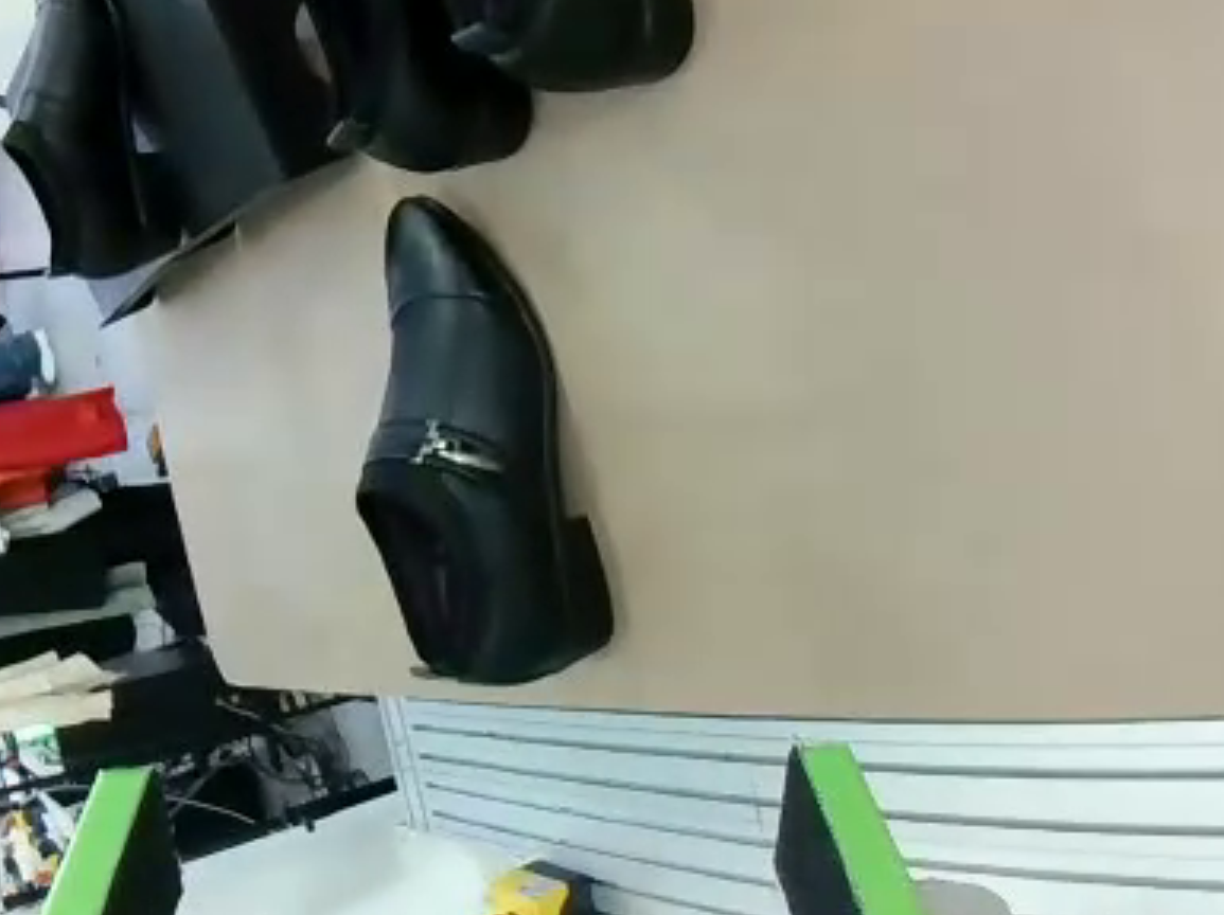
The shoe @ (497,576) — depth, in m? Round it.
Roughly 0.56 metres from the viewpoint.
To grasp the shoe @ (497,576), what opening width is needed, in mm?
My estimate is 101 millimetres.
